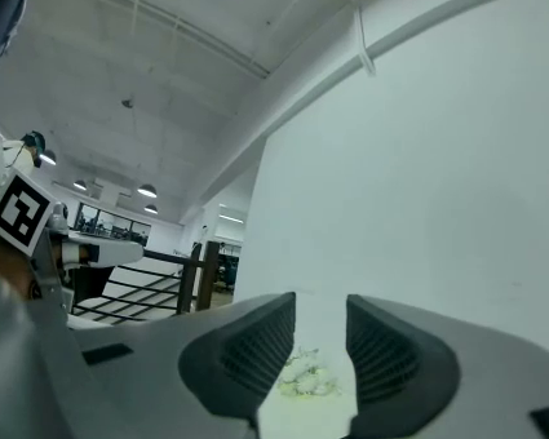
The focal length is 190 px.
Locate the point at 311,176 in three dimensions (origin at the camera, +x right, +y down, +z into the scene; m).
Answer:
(0.172, -0.203, 0.886)

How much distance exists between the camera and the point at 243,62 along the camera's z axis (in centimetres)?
219.8

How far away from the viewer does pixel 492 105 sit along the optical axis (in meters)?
0.249

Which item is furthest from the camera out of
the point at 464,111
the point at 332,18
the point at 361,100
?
the point at 332,18

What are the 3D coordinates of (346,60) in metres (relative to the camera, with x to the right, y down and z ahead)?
(0.346, -0.861, 0.793)

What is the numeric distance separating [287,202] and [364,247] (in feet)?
1.786

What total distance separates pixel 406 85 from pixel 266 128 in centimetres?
119.0

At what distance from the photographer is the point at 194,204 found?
5131 mm

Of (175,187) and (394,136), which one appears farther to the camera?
(175,187)

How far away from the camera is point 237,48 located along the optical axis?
205.4 cm

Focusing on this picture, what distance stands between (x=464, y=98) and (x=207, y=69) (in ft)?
11.402

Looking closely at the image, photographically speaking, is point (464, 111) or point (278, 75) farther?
point (278, 75)

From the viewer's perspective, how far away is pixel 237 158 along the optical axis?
216.9cm

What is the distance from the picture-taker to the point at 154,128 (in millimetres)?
4519

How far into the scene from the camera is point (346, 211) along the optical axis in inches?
25.42

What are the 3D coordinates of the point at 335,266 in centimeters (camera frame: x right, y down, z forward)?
(20.0, 16.4, 63.1)

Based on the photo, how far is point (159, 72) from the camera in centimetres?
279.3

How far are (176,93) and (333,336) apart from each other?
4.387 meters

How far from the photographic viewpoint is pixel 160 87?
313.7cm

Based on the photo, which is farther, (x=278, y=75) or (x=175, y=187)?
(x=175, y=187)

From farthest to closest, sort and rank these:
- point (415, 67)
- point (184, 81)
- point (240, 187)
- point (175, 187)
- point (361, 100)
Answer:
point (175, 187)
point (240, 187)
point (184, 81)
point (361, 100)
point (415, 67)

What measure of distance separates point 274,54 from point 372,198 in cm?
254.0

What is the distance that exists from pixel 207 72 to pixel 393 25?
10.029 ft
